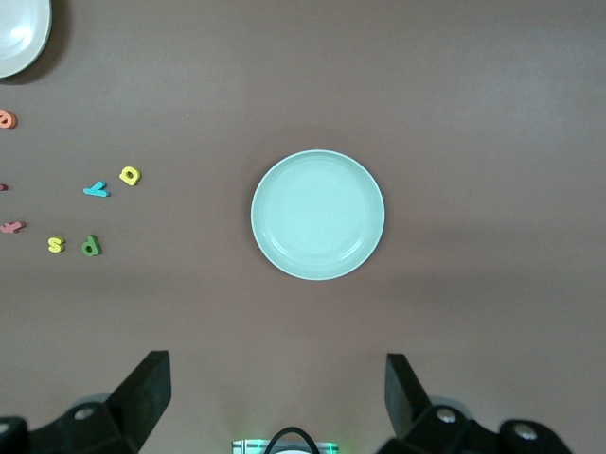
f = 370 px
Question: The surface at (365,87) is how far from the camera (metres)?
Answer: 0.523

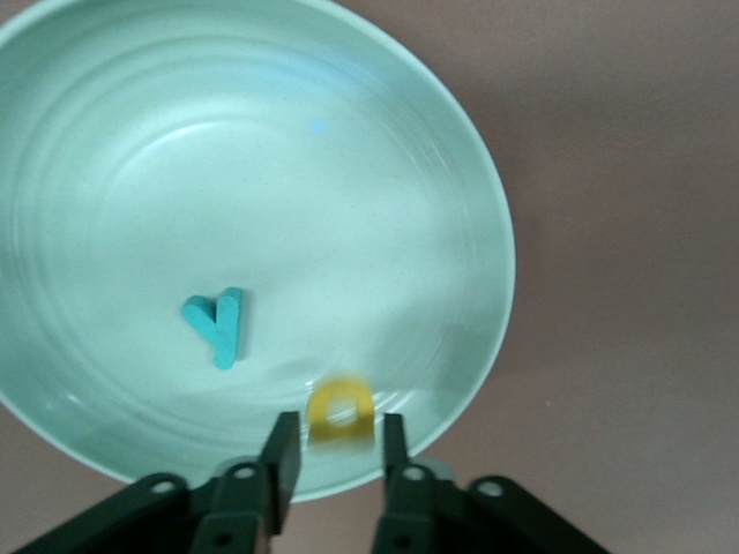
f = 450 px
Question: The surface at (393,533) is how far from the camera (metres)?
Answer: 0.089

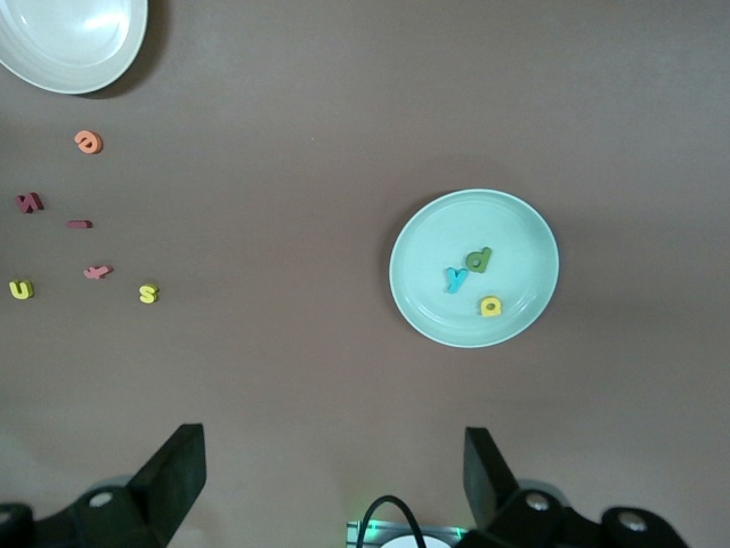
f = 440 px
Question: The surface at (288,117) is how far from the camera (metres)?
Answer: 0.501

